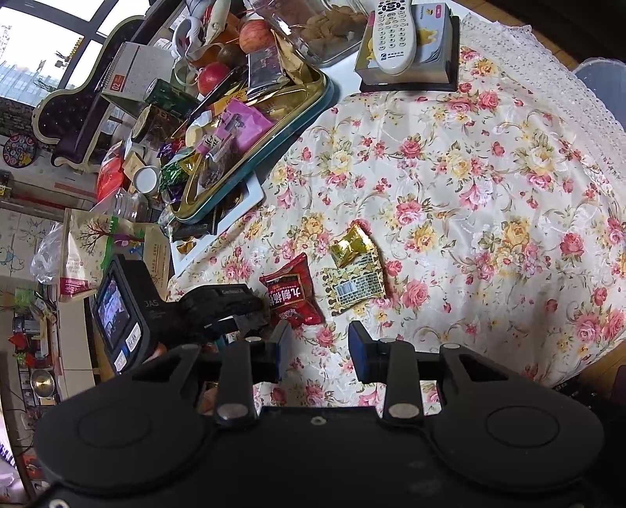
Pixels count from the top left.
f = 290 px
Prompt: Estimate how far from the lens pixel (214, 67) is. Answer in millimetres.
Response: Around 457 millimetres.

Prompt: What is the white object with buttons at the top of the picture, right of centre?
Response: A remote control

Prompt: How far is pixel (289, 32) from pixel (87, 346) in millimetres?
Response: Around 2273 millimetres.

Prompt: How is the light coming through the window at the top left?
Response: The window is very bright and partly washed out by daylight.

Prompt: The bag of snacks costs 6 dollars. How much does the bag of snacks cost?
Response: 6 dollars

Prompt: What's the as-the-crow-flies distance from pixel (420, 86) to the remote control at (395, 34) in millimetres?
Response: Around 72 millimetres.

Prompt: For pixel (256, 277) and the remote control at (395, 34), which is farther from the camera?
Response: Pixel (256, 277).

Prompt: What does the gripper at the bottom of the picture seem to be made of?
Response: Black plastic

